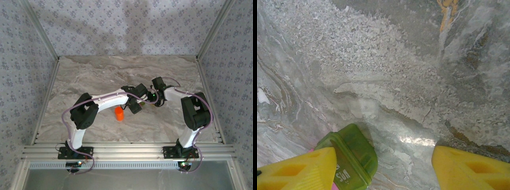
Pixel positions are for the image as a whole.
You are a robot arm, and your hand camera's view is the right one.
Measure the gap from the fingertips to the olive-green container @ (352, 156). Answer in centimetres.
2.1 centimetres
